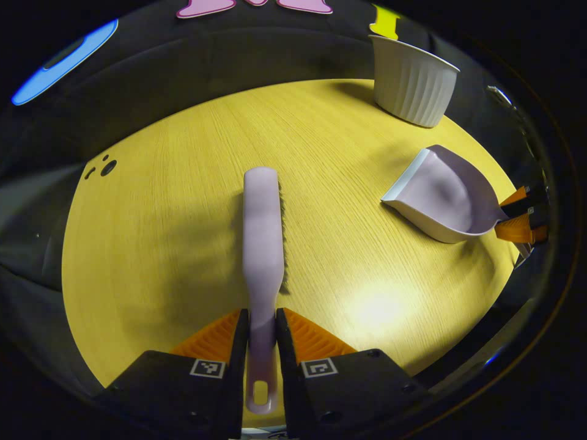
1. Does the spot at (285, 342) lie beyond 15 cm of the camera? Reply YES or NO.
NO
2. delta depth the spot at (227, 321) vs the spot at (201, 348)? (in cm) Leave out the unit.
3.3
3. Quick one: the spot at (371, 93) or the spot at (331, 341), which is farther out from the camera?
spot at (371, 93)
4. Range to the spot at (292, 315)? (in cm) Leave out the unit.
12.1
5. Please report the distance between the lens and the spot at (284, 348). (in cm) Leave out the unit.
8.2
